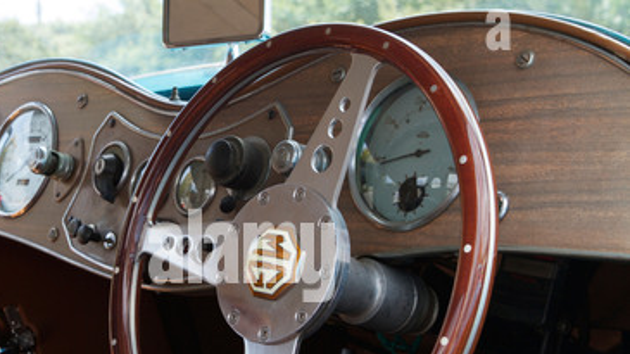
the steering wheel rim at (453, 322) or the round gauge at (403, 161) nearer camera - the steering wheel rim
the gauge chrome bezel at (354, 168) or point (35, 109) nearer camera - the gauge chrome bezel at (354, 168)
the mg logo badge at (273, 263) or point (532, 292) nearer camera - the mg logo badge at (273, 263)
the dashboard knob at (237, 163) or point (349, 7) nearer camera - the dashboard knob at (237, 163)
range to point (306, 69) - 101.1 cm
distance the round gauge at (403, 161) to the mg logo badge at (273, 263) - 16.7 cm
